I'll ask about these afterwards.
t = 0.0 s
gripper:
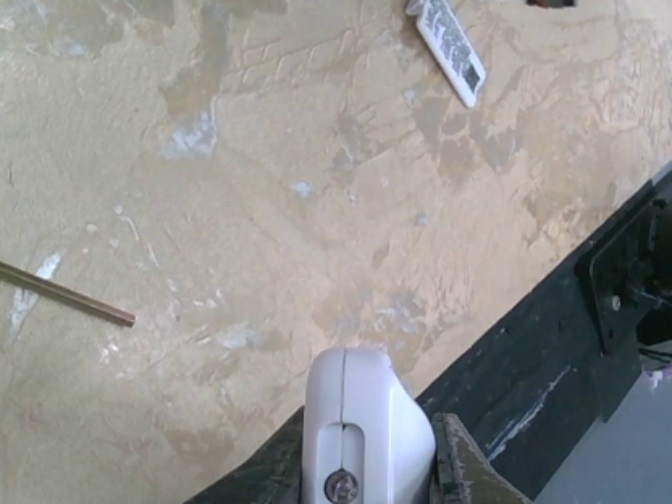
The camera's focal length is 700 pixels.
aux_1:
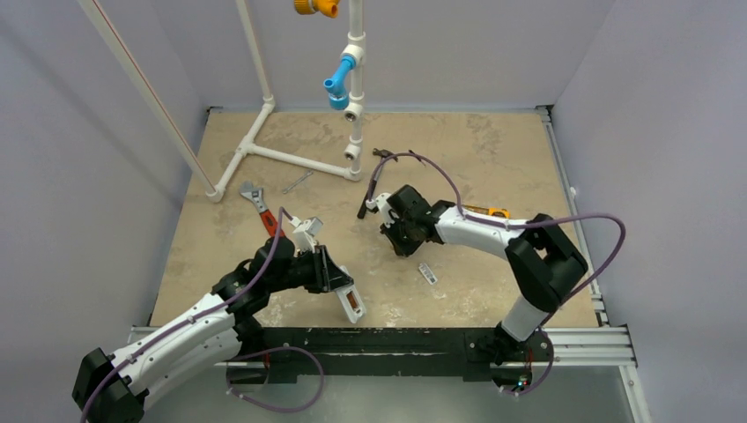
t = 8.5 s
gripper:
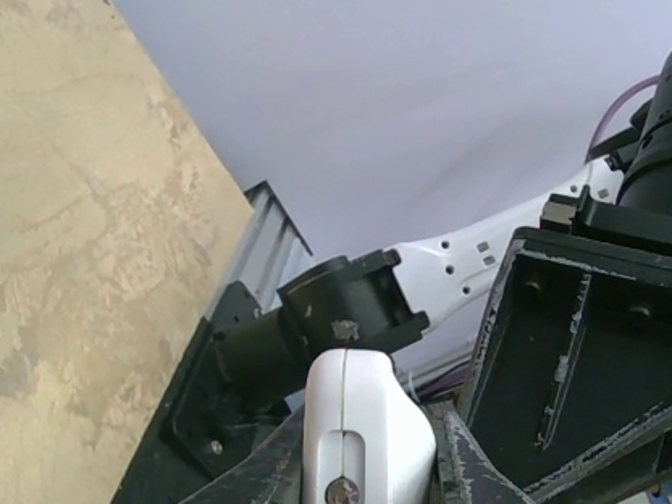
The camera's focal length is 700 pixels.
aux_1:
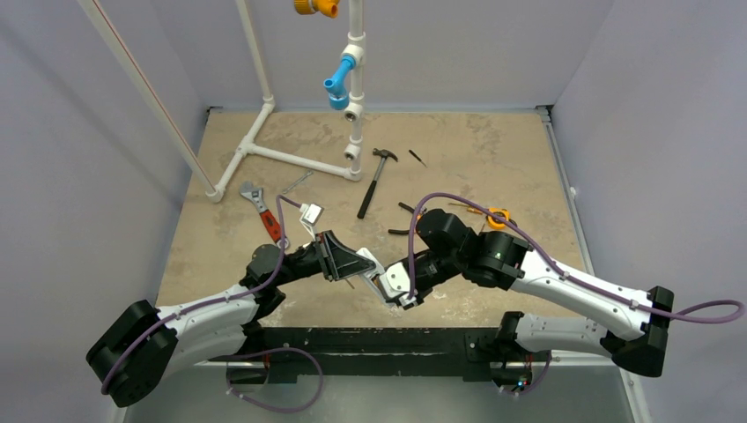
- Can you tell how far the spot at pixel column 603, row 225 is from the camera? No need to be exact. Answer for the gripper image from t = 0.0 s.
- 43 centimeters
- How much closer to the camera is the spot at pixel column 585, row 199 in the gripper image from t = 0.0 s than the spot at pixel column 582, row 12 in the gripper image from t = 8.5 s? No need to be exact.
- 25 centimeters
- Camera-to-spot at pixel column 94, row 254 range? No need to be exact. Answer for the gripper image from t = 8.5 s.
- 45 centimeters
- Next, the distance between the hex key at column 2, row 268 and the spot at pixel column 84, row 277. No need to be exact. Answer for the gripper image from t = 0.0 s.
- 2 centimeters
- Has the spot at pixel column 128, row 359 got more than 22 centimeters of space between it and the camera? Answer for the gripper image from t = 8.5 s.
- yes
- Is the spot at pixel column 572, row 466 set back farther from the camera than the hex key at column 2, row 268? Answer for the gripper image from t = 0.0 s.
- yes
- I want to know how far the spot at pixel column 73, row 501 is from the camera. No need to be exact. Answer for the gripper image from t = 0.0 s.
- 21 centimeters
